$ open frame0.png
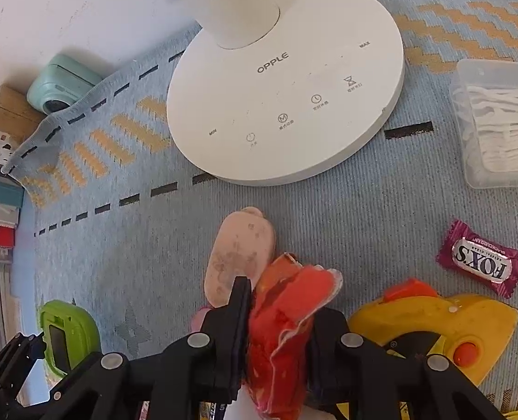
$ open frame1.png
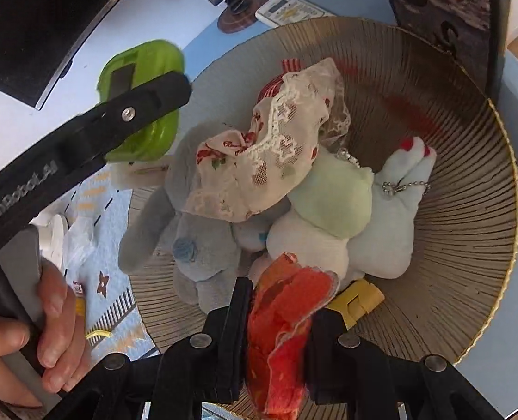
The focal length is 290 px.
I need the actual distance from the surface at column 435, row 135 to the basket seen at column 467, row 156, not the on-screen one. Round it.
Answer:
Around 0.04 metres.
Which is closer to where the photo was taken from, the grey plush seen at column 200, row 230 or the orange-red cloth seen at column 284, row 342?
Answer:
The orange-red cloth, I think.
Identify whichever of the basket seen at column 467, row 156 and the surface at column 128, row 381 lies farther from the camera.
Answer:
The basket seen at column 467, row 156 is farther.
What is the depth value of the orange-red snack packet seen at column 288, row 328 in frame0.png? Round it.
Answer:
I'd say 0.08 metres.
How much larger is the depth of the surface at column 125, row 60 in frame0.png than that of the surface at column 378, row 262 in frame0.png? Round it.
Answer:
The gap is 0.13 metres.
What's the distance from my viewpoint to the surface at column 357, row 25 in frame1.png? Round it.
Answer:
That's 0.16 metres.
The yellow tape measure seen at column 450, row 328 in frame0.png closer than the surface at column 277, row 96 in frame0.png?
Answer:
Yes
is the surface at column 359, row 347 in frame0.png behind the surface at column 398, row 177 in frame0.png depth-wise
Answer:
No
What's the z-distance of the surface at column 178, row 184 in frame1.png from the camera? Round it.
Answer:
Its depth is about 0.20 metres.
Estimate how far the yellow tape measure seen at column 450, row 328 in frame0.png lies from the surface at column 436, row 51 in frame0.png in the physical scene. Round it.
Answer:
Roughly 0.15 metres.
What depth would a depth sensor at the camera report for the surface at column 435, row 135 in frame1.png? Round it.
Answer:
Depth: 0.16 metres.
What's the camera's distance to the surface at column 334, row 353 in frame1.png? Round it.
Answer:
Roughly 0.07 metres.
